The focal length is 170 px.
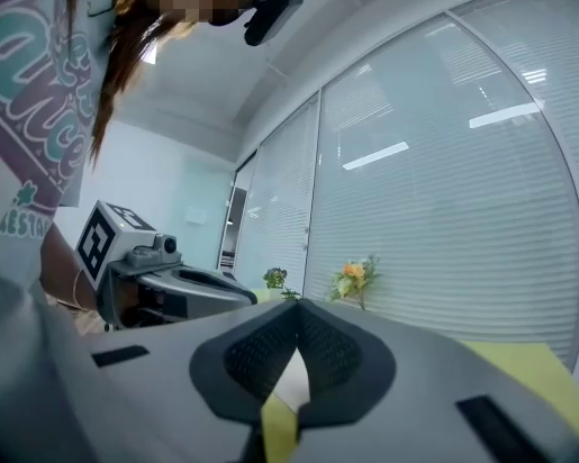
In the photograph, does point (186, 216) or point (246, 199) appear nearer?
point (246, 199)

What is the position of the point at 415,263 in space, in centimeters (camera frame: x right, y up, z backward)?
(41.5, -11.4, -47.8)

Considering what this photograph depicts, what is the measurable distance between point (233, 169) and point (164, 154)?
3.786 feet

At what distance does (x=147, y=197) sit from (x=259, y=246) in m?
1.97

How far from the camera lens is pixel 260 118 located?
2.30m

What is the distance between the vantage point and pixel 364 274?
55.6 centimetres

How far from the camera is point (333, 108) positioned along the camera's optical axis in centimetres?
95.3

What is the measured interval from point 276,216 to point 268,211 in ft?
0.49

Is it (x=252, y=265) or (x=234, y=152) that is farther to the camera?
(x=234, y=152)

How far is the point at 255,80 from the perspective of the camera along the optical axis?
76.57 inches

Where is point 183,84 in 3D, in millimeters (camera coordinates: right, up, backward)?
(-1858, 2453, -2009)

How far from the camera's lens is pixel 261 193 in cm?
158.4

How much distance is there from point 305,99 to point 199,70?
6.881 ft

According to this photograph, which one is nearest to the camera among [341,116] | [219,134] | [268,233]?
[341,116]

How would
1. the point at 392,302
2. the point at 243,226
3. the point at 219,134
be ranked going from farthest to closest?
the point at 219,134 > the point at 243,226 > the point at 392,302

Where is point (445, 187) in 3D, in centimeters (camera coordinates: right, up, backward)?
(51.1, 13.5, -41.5)

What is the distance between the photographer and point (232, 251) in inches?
106.01

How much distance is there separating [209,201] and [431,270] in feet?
9.05

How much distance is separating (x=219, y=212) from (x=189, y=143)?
4.227 feet

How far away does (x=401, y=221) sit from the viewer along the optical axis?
537mm

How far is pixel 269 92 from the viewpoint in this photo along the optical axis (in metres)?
2.21

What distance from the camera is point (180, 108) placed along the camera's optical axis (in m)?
2.23

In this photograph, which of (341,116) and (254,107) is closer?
(341,116)
